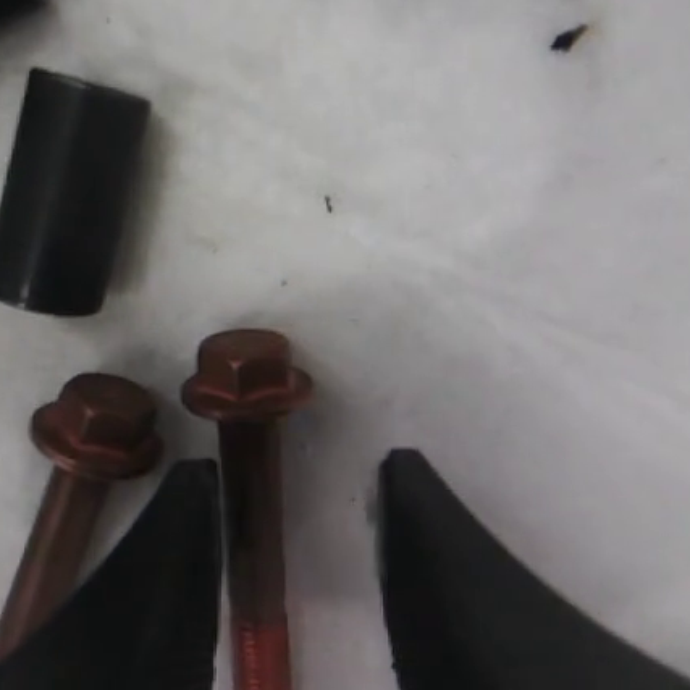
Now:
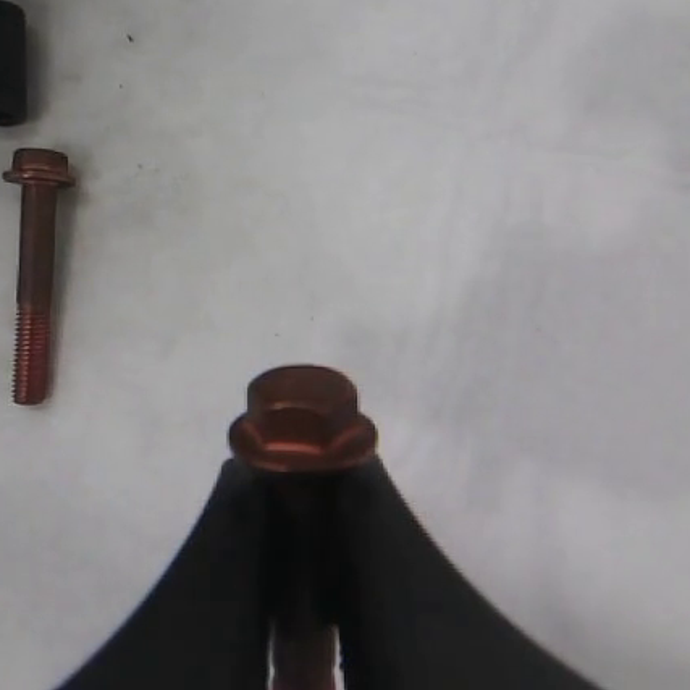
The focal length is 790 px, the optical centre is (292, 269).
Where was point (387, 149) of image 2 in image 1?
[662, 523]
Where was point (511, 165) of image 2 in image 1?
out of view
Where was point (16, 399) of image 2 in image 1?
out of view
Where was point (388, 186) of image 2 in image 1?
[642, 578]
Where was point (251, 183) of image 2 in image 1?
hidden
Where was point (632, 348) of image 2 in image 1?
out of view
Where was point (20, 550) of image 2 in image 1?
out of view
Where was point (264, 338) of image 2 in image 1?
out of view
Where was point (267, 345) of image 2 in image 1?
out of view
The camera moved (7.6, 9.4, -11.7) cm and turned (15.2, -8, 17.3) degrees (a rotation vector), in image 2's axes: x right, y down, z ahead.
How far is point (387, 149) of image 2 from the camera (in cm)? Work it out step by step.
Same point in image 1: (662, 523)
Lens distortion: small
Without the rotation = (662, 523) rotated by (-15.2, 8, -17.3) degrees = (971, 641)
Disparity in x = 971 - 387 = 584 px
Pixels from centre = 971 - 292 = 679 px
Depth = (focal length × move right - pixels from centre × move ahead) / disparity = (790 × 7.6 - 679 × (-11.7)) / 584 = (6004 - (-7944.3)) / 584 = 13948.3 / 584 = 23.9 cm
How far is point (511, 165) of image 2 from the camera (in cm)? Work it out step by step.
Same point in image 1: out of view, so can't triangulate
Depth by eye ≈ 23.7 cm
